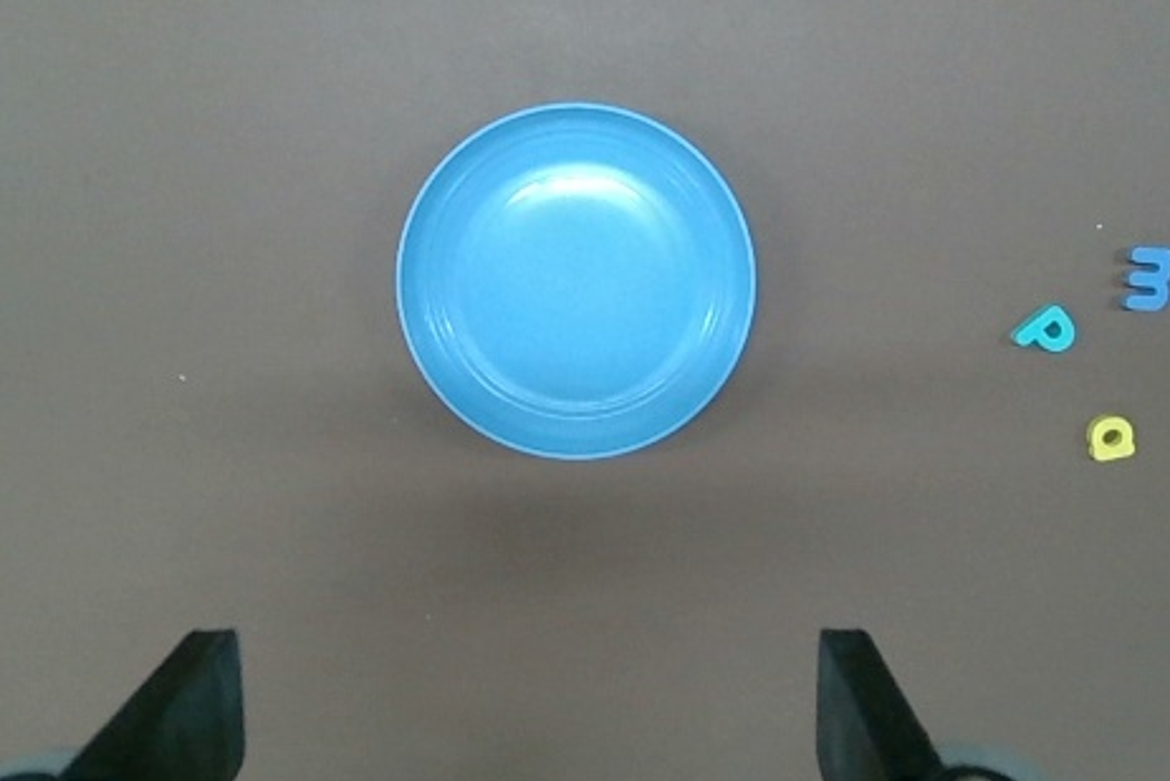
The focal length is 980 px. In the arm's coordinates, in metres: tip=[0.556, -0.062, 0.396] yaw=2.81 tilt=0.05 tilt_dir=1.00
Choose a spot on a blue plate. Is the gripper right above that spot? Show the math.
Blue plate: at (579, 284)
Where the gripper would land: (584, 296)
Gap right in the image ~ -0.003 m
Gap up in the image ~ 0.008 m
Image right, in the arm's axes = (cos(yaw), sin(yaw)) = (cos(2.81), sin(2.81)) = (-0.946, 0.326)
Image up, in the arm's axes = (-sin(yaw), cos(yaw)) = (-0.326, -0.946)
Move = gap right * image right + gap up * image up = -0.003 * (-0.946, 0.326) + 0.008 * (-0.326, -0.946) = (0.000, -0.009) m
New position = tip + move = (0.556, -0.062) + (0.000, -0.009) = (0.556, -0.071) m
Distance to move = sqrt(0.000**2 + (-0.009)**2) = 0.009 m
Lined up (within 0.02 m)? 0.009 < 0.02, so yes
